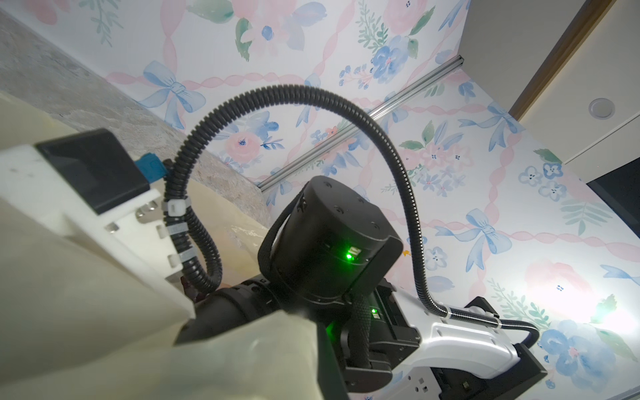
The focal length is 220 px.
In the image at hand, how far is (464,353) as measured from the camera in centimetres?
22.1

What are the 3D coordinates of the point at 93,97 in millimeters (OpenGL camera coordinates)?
(-401, 185, -405)

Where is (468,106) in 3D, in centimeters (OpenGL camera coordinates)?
(57.8, 34.7, -83.7)

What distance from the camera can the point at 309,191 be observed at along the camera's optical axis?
0.429 ft

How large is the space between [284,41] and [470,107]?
0.711m

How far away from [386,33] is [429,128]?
1.182 feet

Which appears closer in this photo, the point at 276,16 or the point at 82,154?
the point at 82,154

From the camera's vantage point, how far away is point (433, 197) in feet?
2.601

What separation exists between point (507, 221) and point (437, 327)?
70.2 cm

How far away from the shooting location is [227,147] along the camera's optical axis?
770 mm

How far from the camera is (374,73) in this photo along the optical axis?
78.4cm

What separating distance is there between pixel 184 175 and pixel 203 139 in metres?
0.021

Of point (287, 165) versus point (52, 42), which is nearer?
point (52, 42)

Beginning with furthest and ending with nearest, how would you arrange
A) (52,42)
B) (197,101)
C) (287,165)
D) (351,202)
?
1. (287,165)
2. (197,101)
3. (52,42)
4. (351,202)

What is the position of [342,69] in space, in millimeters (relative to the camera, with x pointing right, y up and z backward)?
(90, 411, -721)

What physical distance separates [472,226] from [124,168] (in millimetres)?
872

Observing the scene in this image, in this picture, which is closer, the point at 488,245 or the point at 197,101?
the point at 197,101

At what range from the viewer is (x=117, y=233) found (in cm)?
9.1

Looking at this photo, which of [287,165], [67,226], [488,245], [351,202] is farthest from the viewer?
[287,165]

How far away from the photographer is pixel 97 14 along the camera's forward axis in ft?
1.305

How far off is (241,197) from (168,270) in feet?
2.216

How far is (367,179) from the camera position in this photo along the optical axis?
0.895 meters

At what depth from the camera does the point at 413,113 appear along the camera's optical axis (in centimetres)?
90.4
